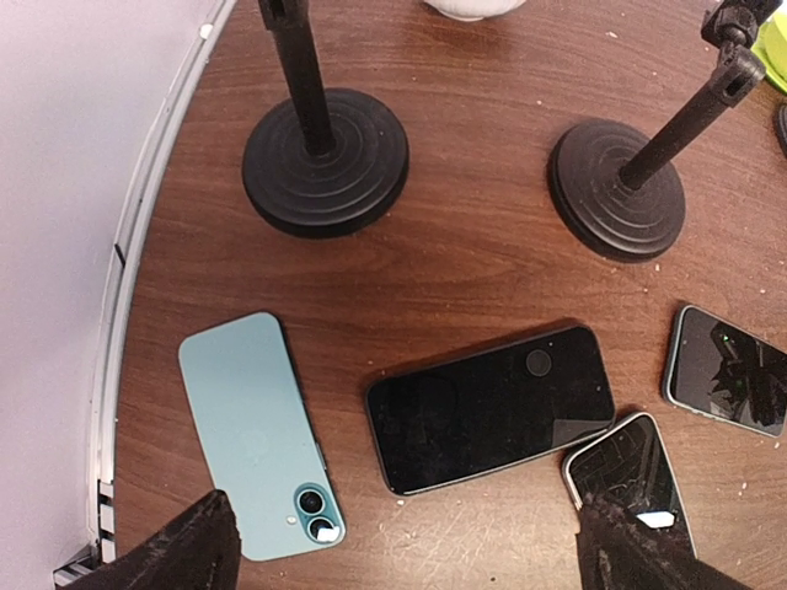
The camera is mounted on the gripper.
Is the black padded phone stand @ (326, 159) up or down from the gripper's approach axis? up
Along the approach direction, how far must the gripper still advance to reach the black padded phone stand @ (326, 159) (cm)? 19.9
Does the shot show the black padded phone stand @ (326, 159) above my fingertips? yes
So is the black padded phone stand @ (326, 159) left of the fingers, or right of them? left
